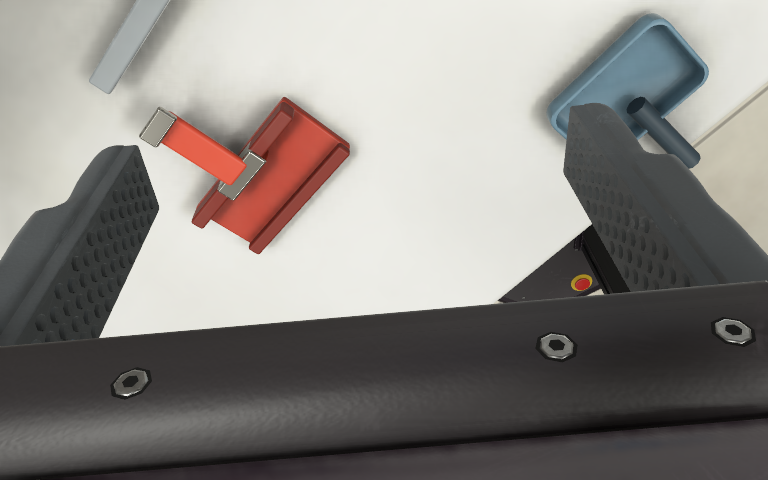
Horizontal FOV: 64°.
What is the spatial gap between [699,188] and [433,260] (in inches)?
14.47

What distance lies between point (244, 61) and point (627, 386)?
1.190 feet

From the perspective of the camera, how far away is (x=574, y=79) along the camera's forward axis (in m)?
0.40

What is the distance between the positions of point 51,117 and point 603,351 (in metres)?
0.42

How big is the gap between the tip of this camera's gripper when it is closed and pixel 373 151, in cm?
26.7

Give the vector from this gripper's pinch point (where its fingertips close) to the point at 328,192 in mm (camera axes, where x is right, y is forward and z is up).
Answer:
(-33, 282, 13)

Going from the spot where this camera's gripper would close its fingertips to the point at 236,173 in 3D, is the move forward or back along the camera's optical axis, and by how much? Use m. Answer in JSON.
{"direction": "forward", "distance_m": 0.239}

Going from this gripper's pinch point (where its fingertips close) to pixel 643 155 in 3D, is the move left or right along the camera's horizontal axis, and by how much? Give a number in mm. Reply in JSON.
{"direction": "right", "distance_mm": 63}

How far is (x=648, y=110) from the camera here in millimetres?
396

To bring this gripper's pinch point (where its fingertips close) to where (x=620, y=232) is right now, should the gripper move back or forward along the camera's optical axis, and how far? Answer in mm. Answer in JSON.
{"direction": "back", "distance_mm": 35}

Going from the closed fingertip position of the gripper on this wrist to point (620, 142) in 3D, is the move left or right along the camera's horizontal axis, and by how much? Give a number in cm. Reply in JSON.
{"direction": "right", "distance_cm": 6.0}

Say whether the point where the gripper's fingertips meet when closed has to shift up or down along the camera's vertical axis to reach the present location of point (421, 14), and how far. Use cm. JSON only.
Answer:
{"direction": "up", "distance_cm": 11.6}

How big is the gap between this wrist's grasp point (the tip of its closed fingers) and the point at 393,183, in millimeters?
281

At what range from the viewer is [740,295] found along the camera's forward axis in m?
0.08

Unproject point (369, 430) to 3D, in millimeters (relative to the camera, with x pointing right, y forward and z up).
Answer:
(-2, 64, -20)

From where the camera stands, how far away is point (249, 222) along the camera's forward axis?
0.45 m

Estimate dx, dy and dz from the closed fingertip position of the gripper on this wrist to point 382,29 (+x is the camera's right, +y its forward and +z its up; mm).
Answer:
(6, 215, 108)

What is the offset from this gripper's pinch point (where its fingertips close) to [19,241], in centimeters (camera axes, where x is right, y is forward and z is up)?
(-6.6, -4.0, -2.2)

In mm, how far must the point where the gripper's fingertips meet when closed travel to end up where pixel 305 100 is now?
254

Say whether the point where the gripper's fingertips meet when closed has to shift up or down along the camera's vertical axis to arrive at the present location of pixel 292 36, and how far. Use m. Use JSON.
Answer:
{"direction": "up", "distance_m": 0.104}
